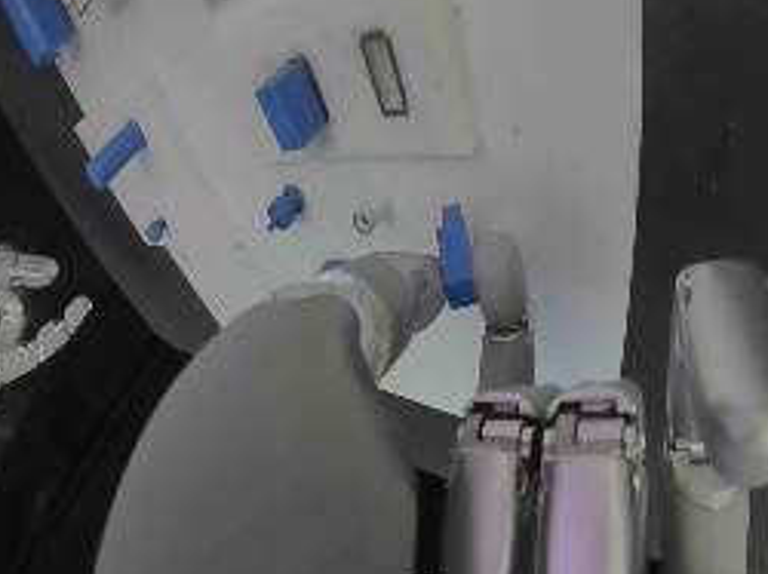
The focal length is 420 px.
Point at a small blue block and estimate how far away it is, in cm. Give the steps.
Location: (293, 105)
Endpoints: (279, 74), (310, 141)
Size in pixels = √((310 − 279)² + (141 − 74)²) = 74 px
Actual size ≈ 2.2 cm
Distance from the camera = focal length × actual size / size in pixels = 420 × 2.2 / 74 = 12.5 cm
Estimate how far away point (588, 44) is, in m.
0.098
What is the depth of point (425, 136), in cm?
13.5
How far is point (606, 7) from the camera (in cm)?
8.9
